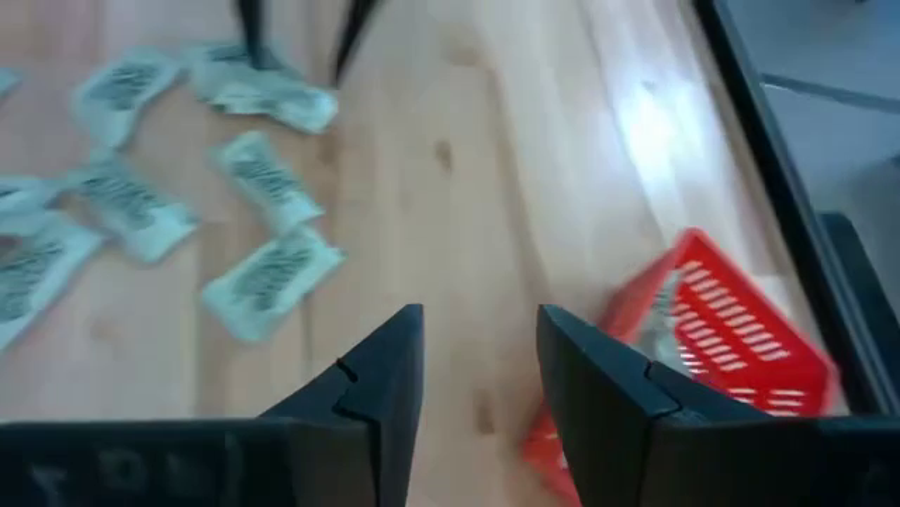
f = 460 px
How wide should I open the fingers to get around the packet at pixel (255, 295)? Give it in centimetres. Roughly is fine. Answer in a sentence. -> The width of the packet at pixel (255, 295) is 3 cm.
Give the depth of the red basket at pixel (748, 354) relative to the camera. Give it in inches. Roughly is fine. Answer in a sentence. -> The red basket at pixel (748, 354) appears at a camera distance of 10 in.
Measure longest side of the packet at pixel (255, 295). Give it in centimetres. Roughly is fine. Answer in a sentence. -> From one end to the other, the packet at pixel (255, 295) is roughly 6 cm.
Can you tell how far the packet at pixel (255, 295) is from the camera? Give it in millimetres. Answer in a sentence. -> The z-distance from the camera to the packet at pixel (255, 295) is 202 mm.
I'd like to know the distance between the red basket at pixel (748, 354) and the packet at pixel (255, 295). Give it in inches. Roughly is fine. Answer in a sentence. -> A string stretched from the red basket at pixel (748, 354) to the packet at pixel (255, 295) would measure 11 in.
